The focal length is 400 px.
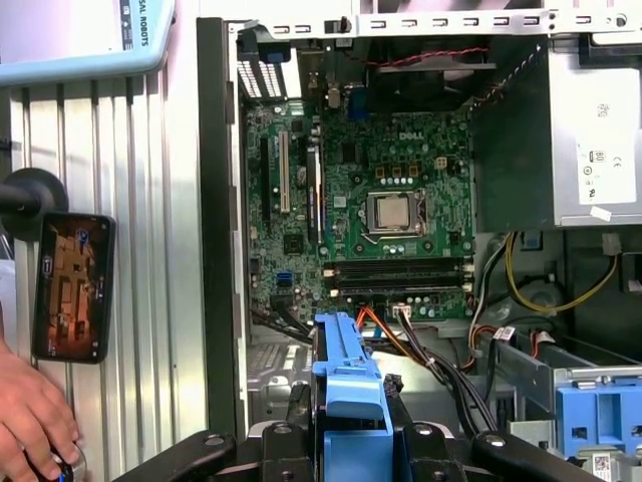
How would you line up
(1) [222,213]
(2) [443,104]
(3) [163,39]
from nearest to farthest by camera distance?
(1) [222,213]
(2) [443,104]
(3) [163,39]

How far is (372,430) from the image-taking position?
0.374 feet

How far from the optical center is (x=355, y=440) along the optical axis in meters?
0.112

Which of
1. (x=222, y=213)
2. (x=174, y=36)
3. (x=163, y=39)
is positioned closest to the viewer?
(x=222, y=213)

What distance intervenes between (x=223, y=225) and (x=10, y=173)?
0.358 meters

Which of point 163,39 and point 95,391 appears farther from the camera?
point 95,391

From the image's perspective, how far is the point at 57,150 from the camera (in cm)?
44.9

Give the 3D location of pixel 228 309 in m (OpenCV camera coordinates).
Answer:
(-0.065, 0.045, 0.276)

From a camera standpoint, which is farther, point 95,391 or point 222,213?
point 95,391

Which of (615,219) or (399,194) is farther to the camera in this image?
(399,194)

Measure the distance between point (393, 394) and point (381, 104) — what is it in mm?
294

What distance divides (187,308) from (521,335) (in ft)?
1.205

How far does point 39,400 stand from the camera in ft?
1.370

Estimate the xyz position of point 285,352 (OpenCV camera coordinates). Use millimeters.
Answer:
(-35, 105, 388)

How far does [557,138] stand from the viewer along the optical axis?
293 mm

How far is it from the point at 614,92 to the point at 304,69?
0.245 m

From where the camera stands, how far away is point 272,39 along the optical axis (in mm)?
281

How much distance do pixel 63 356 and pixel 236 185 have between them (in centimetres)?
32.0

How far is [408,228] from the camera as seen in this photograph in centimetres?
42.7

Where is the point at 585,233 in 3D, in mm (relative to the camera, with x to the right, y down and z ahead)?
(273, -12, 406)

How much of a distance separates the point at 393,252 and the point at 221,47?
258 mm

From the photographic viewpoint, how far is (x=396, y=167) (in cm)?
42.9

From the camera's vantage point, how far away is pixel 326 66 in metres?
0.344
